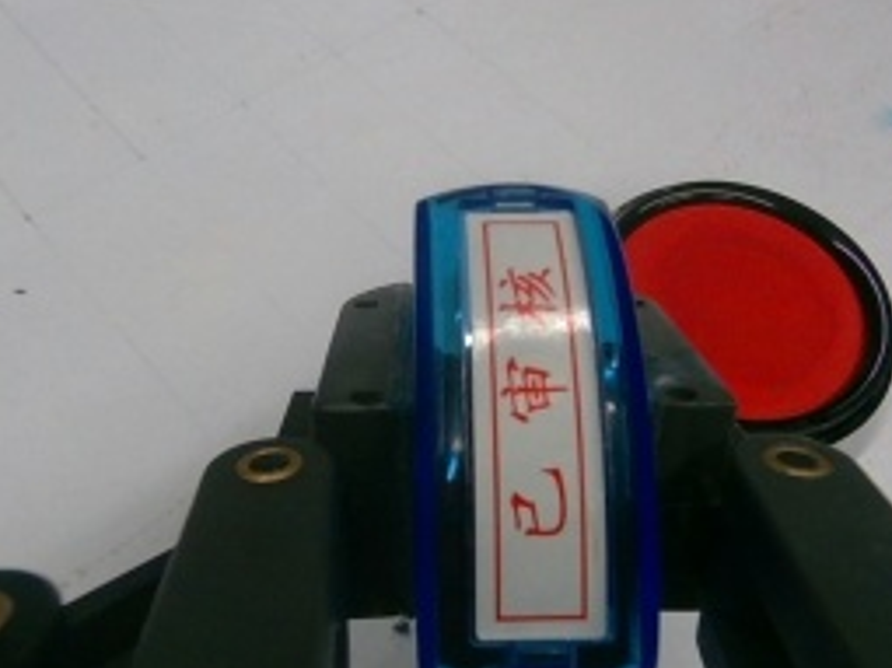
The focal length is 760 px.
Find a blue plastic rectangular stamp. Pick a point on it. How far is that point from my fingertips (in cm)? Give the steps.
Where the fingertips would meet: at (489, 366), depth ≈ 10.8 cm
Blue plastic rectangular stamp: at (533, 473), depth ≈ 8.1 cm
Ahead = object depth − fingertip depth = 8.1 − 10.8 = -2.7 cm
Right of the fingertips ≈ 0.4 cm
Down from the fingertips ≈ 1.3 cm
Distance = √(ahead² + right² + down²) = √((-2.7)² + 0.4² + 1.3²) = 3.0 cm
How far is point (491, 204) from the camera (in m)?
0.095
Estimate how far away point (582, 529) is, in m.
0.080
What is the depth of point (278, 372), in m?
0.163
